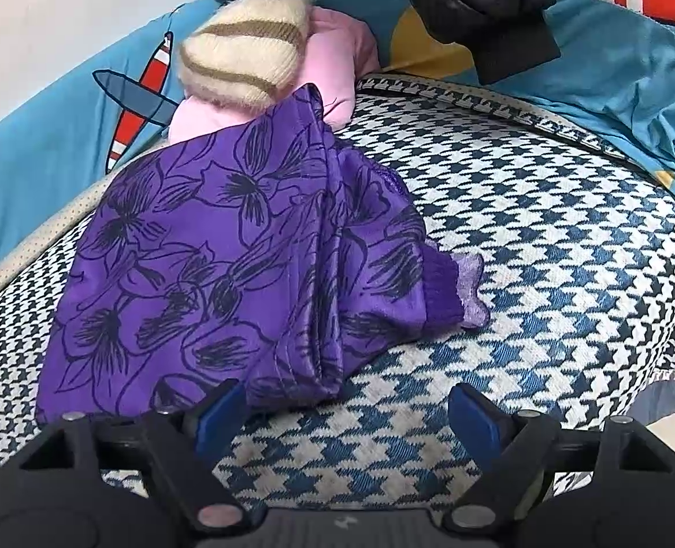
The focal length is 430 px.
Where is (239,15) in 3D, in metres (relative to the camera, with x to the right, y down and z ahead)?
(-0.112, -0.293, 0.415)

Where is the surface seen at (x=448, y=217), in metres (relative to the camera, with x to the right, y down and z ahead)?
(0.076, -0.039, 0.287)

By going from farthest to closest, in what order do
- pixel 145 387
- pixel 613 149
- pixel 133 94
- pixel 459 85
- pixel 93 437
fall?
pixel 133 94 → pixel 459 85 → pixel 613 149 → pixel 145 387 → pixel 93 437

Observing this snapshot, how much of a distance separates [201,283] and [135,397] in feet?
0.249

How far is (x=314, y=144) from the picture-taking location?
0.992 feet

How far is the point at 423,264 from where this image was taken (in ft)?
0.673

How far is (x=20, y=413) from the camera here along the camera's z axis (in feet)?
0.922

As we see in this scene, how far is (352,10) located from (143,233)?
357mm

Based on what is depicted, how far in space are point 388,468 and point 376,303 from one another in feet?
0.265

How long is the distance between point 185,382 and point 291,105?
221 millimetres

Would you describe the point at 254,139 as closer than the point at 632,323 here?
No

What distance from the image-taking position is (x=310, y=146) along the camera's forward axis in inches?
11.92

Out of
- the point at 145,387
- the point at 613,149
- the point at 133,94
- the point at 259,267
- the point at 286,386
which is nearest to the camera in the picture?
the point at 286,386

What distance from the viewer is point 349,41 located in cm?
44.0

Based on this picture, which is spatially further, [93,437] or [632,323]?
[632,323]

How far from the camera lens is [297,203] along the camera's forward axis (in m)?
0.272

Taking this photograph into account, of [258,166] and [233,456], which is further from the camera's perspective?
[258,166]

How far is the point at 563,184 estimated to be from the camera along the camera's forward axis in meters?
0.282

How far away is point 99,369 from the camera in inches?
8.78

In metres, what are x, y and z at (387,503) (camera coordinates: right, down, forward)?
(0.023, 0.108, 0.182)

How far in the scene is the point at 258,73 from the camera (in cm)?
38.5

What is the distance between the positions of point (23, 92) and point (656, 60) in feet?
2.431

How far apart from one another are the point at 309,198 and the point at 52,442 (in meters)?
0.211
